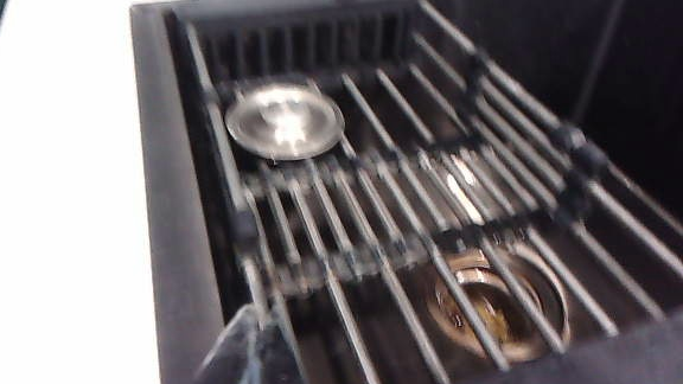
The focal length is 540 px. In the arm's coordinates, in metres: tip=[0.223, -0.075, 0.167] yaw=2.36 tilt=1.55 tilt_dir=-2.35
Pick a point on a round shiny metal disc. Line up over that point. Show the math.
Round shiny metal disc: at (283, 122)
Going straight down, the gripper lands: below the picture
Offset right in the picture ~ -0.018 m
Offset up in the picture ~ 0.267 m
Picture right, in the arm's axes = (cos(yaw), sin(yaw)) = (cos(2.36), sin(2.36)) = (-0.710, 0.704)
Picture up, in the arm's axes = (-sin(yaw), cos(yaw)) = (-0.704, -0.710)
Move = offset right * picture right + offset up * picture up = -0.018 * (-0.710, 0.704) + 0.267 * (-0.704, -0.710) = (-0.175, -0.202) m
Goal = tip + move = (0.223, -0.075) + (-0.175, -0.202) = (0.048, -0.277) m
Distance to move = sqrt((-0.175)**2 + (-0.202)**2) = 0.267 m
Lined up before moving (within 0.02 m)? 0.267 >= 0.02, so no
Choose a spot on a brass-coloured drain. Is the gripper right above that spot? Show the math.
Brass-coloured drain: at (492, 304)
Going straight down, the gripper lands: below the picture
Offset right in the picture ~ 0.152 m
Offset up in the picture ~ 0.258 m
Picture right, in the arm's axes = (cos(yaw), sin(yaw)) = (cos(2.36), sin(2.36)) = (-0.710, 0.704)
Picture up, in the arm's axes = (-sin(yaw), cos(yaw)) = (-0.704, -0.710)
Move = offset right * picture right + offset up * picture up = 0.152 * (-0.710, 0.704) + 0.258 * (-0.704, -0.710) = (-0.290, -0.076) m
Goal = tip + move = (0.223, -0.075) + (-0.290, -0.076) = (-0.067, -0.151) m
Distance to move = sqrt((-0.290)**2 + (-0.076)**2) = 0.300 m
Lined up (within 0.02 m)? 0.300 >= 0.02, so no
